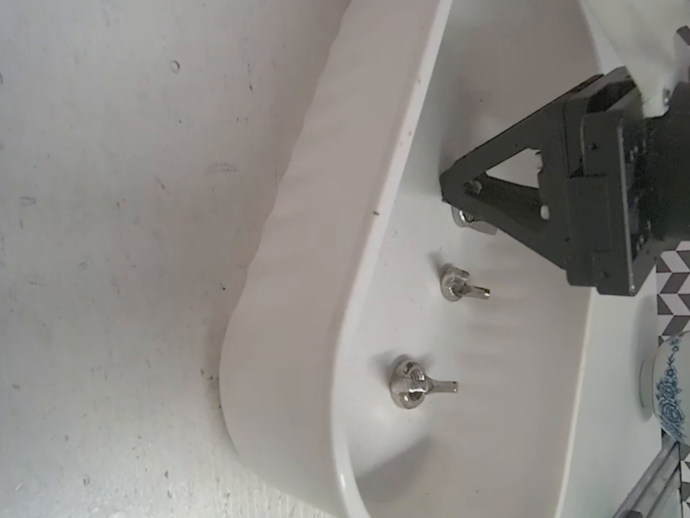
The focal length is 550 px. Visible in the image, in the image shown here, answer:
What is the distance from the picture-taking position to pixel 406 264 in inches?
9.99

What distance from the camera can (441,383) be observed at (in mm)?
265

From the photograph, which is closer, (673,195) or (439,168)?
(673,195)

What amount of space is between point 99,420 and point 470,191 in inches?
7.17

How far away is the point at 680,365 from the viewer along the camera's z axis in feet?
1.74

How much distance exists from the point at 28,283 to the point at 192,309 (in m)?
0.05

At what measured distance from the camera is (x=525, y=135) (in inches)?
8.79

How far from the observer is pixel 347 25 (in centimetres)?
21.7

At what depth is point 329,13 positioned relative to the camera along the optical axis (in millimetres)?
220

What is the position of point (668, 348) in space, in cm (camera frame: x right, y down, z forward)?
(31.0, 8.0, 54.7)

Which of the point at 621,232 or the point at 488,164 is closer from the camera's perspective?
the point at 621,232

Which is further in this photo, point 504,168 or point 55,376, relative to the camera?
point 504,168

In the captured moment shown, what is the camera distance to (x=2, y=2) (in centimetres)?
13.3

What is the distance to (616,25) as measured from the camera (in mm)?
209

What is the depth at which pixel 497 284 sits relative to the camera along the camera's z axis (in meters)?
0.28

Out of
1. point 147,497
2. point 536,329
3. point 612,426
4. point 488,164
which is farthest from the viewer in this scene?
point 612,426

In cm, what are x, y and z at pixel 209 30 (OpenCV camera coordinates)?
(-4.4, -6.9, 17.8)

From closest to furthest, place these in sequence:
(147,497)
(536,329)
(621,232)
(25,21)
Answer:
(25,21)
(147,497)
(621,232)
(536,329)

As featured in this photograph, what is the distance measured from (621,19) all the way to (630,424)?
0.44m

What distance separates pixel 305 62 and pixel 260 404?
0.398 ft

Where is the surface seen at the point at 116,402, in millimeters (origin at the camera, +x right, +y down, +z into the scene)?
(-65, 38, 153)

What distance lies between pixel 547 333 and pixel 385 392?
8.0cm

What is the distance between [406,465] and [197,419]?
115 mm
